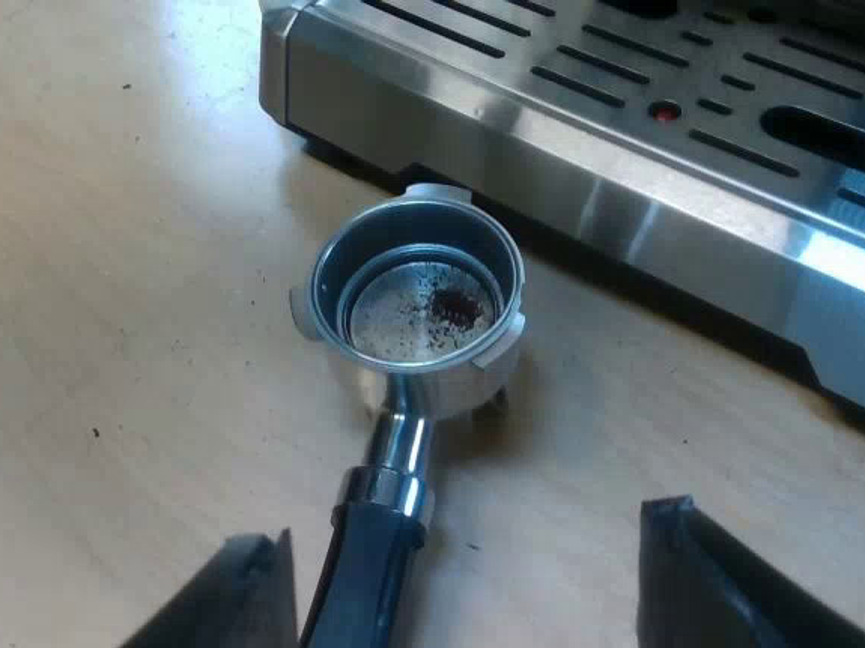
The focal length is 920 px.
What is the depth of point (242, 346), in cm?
32.2
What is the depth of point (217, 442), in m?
0.30
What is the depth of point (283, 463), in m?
0.29
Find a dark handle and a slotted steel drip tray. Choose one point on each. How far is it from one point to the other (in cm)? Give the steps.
Dark handle: at (348, 632), depth ≈ 22.5 cm
Slotted steel drip tray: at (725, 146), depth ≈ 29.0 cm
Gap in the image plane ≈ 17.5 cm
Depth gap = 29.0 − 22.5 = 6.5 cm
Straight-line distance = √(gap in the image plane² + depth gap²) = √(17.5² + 6.5²) = 18.7 cm
